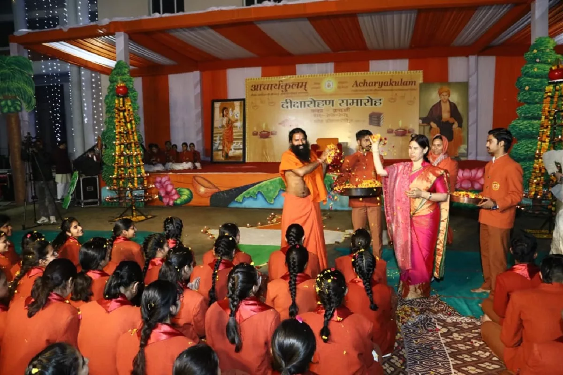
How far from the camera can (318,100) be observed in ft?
40.1

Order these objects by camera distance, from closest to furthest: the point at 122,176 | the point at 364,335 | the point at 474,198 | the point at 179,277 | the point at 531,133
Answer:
the point at 364,335 → the point at 179,277 → the point at 474,198 → the point at 531,133 → the point at 122,176

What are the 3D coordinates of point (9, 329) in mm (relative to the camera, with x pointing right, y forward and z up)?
(-1425, 2322, -743)

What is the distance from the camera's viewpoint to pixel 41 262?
10.7ft

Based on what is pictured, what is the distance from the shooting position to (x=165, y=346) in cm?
193

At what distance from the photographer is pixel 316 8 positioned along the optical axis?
7570 mm

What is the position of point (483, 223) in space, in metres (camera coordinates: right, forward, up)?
(1.99, 4.37, -0.36)

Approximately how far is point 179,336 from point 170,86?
12.4 metres

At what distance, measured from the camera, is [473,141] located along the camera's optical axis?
11.4 metres

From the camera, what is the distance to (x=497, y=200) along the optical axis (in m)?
4.16

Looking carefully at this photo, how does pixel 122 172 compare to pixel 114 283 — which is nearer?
pixel 114 283

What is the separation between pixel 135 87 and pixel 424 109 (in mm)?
8636

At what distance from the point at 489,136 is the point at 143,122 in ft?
37.8

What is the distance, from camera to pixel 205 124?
13.4m

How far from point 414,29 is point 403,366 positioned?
823 cm

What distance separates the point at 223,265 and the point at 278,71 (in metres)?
10.1

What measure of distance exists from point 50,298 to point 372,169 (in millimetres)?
3851

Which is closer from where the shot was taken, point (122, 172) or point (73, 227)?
point (73, 227)

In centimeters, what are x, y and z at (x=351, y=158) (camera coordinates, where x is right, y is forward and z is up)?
(85, 541, 35)

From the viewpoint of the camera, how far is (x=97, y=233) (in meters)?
7.48

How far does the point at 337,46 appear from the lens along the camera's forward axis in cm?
1112

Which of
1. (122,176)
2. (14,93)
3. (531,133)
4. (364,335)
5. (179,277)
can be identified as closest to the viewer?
(364,335)

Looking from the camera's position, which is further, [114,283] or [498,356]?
[498,356]
